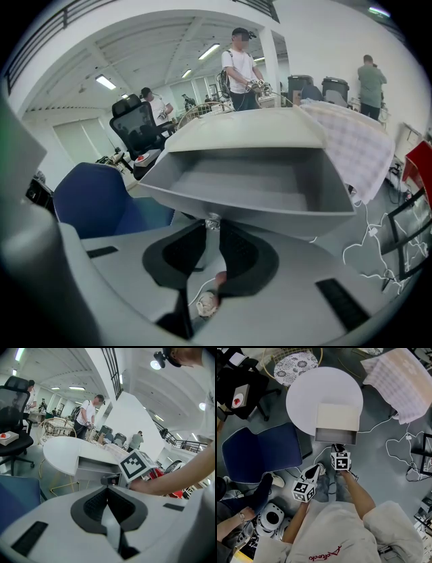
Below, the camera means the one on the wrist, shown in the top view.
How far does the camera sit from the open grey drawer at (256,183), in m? 0.137 m
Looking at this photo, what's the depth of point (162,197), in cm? 12.7 cm
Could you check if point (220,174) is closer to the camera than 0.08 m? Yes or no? no
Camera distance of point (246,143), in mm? 120 mm
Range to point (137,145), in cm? 101.0 cm
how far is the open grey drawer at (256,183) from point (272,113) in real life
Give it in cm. 13.4 cm
